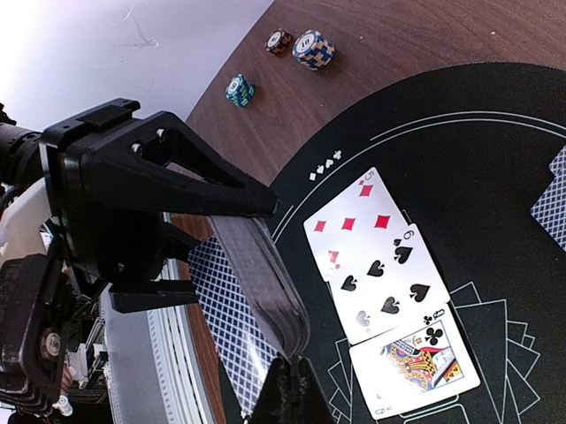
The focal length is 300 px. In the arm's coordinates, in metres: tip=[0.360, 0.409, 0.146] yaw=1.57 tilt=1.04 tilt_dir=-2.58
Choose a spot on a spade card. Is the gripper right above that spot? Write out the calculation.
Spade card: pixel (392, 282)
Spot straight below the gripper: (417, 341)
Error right in the picture ≈ -0.015 m
Error up in the picture ≈ 0.044 m
Picture right, in the arm's axes = (cos(yaw), sin(yaw)) = (cos(1.57), sin(1.57)) = (0.001, 1.000)
Picture up, in the arm's axes = (-sin(yaw), cos(yaw)) = (-1.000, 0.001)
Move = error right × picture right + error up × picture up = -0.015 × (0.001, 1.000) + 0.044 × (-1.000, 0.001) = (-0.044, -0.015) m
New position = tip + move = (0.360, 0.409) + (-0.044, -0.015) = (0.316, 0.394) m
Length of the move = √((-0.044)² + (-0.015)²) = 0.046 m
Lined up (within 0.02 m)? 0.046 ≥ 0.02, so no
